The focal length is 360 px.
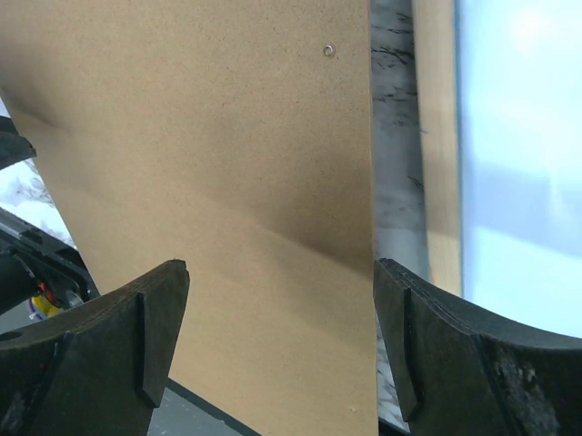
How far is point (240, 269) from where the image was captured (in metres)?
0.208

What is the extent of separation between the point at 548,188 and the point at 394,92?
0.081 m

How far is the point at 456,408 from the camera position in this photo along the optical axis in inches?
2.90

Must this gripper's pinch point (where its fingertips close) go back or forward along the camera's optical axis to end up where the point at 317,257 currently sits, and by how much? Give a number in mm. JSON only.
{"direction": "forward", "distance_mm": 23}

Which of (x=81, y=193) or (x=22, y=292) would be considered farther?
(x=22, y=292)

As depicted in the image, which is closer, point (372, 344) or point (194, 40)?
point (194, 40)

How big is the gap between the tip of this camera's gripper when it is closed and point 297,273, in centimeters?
3.7

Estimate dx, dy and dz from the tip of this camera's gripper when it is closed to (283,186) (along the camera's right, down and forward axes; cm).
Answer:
(0.1, -3.5, 1.2)

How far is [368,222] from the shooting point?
0.489 feet

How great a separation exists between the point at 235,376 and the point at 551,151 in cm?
25.5

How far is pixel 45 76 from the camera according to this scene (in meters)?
0.225

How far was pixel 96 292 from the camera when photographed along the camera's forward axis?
15.87 inches

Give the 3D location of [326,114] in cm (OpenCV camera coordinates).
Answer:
(1.3, -4.0, 13.4)

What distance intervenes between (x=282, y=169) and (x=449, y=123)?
7.2 centimetres

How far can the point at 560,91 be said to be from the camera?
0.140 metres

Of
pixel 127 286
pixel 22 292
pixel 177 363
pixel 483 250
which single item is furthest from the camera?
pixel 22 292

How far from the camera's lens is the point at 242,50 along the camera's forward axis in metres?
0.140

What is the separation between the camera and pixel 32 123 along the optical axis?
26.3 centimetres

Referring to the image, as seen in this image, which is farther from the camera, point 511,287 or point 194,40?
point 511,287

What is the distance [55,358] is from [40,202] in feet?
1.218

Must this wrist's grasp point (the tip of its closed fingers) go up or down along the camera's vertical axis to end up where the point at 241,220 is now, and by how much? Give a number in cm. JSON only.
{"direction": "up", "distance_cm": 1.9}

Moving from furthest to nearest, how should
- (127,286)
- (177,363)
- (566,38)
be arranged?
(177,363)
(566,38)
(127,286)

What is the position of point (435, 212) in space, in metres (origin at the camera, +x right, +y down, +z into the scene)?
(0.066, -0.004, 0.167)

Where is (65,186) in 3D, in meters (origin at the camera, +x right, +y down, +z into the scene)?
(-0.185, -0.027, 0.287)

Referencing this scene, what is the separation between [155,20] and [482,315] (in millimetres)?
172

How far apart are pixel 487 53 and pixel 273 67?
0.089 m

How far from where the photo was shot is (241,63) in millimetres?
142
